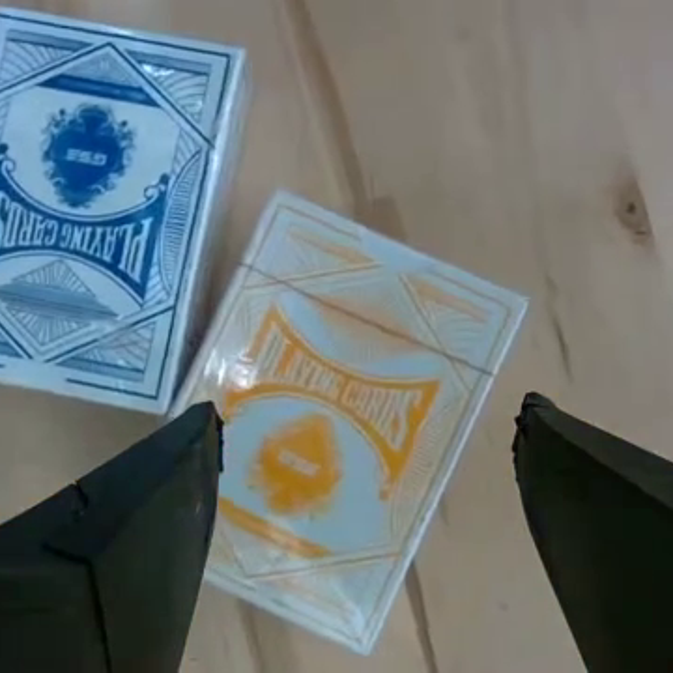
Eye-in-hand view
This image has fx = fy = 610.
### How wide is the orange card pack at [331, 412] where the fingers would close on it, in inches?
About 2.6 inches.

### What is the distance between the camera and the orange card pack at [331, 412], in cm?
About 14.2 centimetres.

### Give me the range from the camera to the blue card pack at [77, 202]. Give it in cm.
About 14.6 centimetres.

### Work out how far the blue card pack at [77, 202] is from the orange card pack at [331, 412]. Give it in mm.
About 79 millimetres.

